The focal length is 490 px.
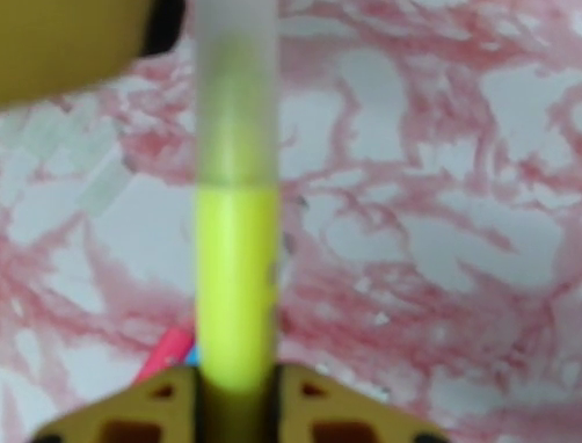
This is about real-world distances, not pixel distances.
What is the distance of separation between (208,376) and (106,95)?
0.893 ft

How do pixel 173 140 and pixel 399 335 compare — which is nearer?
pixel 399 335

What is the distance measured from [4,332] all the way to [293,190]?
198mm

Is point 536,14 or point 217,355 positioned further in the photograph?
point 536,14

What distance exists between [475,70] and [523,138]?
0.052 m

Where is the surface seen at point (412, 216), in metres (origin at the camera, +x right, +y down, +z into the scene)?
(0.062, -0.002, 0.241)

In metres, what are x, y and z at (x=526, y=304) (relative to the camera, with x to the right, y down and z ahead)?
(0.117, 0.044, 0.214)

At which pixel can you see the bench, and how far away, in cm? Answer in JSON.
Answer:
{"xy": [501, 110], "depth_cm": 25.1}

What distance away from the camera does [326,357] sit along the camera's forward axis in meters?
0.224

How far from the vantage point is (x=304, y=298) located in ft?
0.776

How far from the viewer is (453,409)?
0.670 ft

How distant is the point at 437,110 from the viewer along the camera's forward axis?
0.259 metres

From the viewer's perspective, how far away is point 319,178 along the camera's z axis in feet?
0.846

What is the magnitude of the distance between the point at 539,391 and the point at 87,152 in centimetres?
29.8

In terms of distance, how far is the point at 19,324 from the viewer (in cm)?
25.6

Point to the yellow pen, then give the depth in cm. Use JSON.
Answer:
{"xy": [238, 267], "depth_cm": 8.0}

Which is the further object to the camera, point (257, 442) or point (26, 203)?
point (26, 203)

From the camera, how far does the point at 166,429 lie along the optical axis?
69 millimetres

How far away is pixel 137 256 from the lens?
0.259 metres
